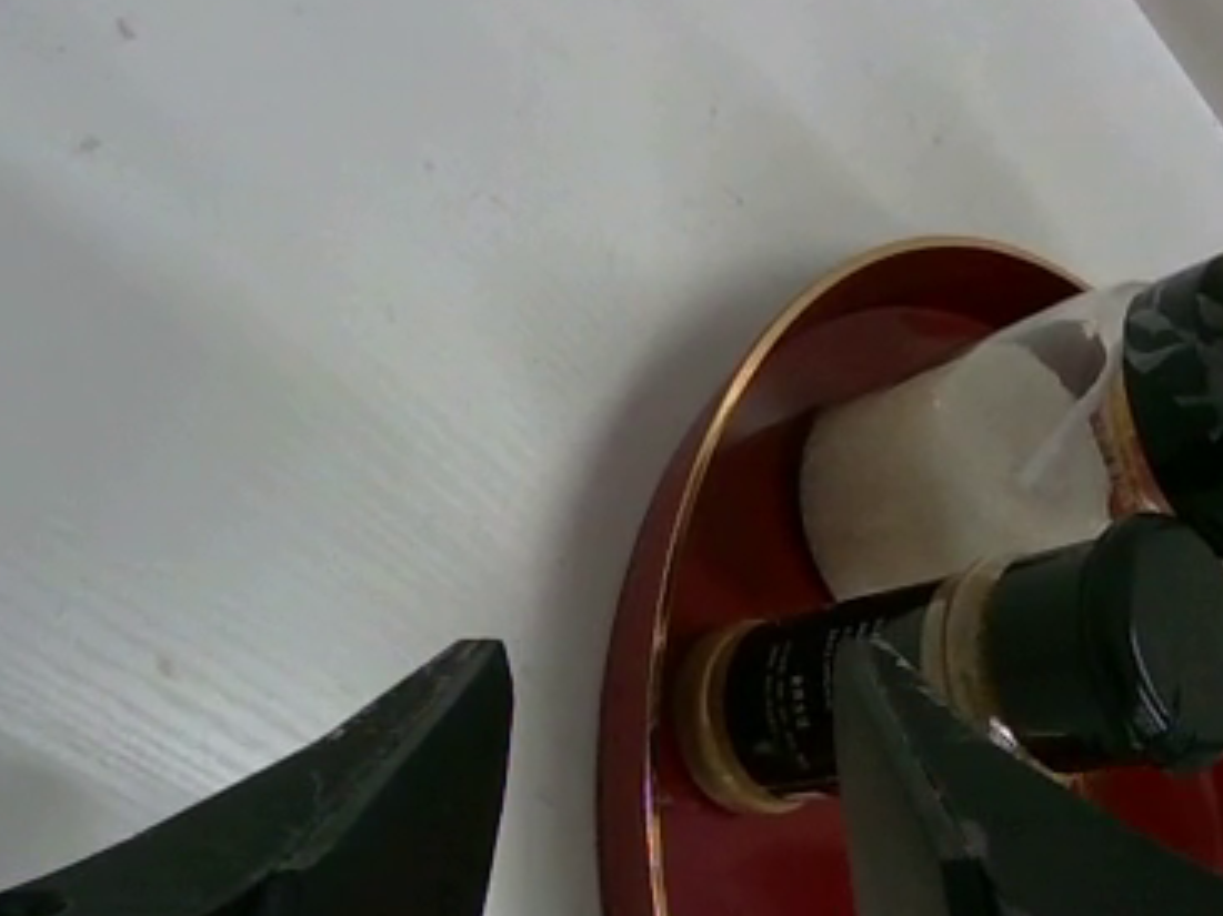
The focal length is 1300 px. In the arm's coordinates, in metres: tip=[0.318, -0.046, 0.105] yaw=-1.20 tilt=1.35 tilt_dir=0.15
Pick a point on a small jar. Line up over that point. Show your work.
Small jar: at (1001, 661)
Going straight down, the gripper lands at: (294, 776)
Offset right in the picture ≈ 0.072 m
Offset up in the picture ≈ 0.015 m
Picture right, in the arm's axes = (cos(yaw), sin(yaw)) = (cos(-1.20), sin(-1.20)) = (0.362, -0.932)
Picture up, in the arm's axes = (-sin(yaw), cos(yaw)) = (0.932, 0.362)
Move = offset right · picture right + offset up · picture up = 0.072 · (0.362, -0.932) + 0.015 · (0.932, 0.362) = (0.040, -0.062) m
Target = tip + move = (0.318, -0.046) + (0.040, -0.062) = (0.358, -0.108) m
Distance to move = √(0.040² + (-0.062)²) = 0.074 m
Already lined up (within 0.02 m)? 0.074 ≥ 0.02, so no
